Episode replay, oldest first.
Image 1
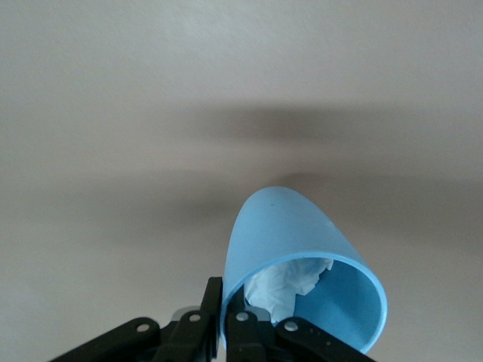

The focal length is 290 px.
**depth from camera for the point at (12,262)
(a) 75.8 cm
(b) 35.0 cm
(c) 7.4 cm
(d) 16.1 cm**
b

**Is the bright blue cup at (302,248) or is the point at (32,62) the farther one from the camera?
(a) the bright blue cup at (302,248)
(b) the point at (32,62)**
b

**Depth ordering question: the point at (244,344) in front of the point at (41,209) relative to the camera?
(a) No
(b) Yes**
b

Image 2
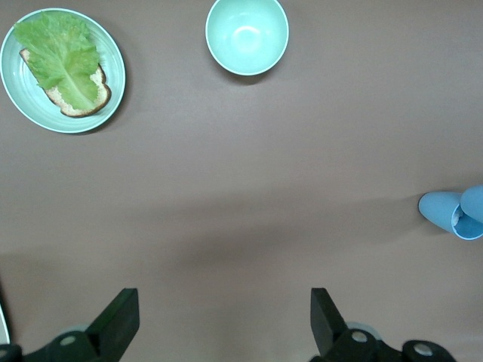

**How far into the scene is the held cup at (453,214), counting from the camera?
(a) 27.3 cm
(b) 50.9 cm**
b

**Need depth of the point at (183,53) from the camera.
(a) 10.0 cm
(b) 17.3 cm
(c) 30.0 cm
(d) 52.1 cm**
d

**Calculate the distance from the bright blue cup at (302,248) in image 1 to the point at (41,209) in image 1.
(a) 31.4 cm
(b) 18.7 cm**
a

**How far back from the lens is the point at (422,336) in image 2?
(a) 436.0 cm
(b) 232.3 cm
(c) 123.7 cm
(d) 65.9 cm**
d

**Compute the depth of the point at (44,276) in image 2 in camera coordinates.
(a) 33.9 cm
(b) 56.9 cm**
b

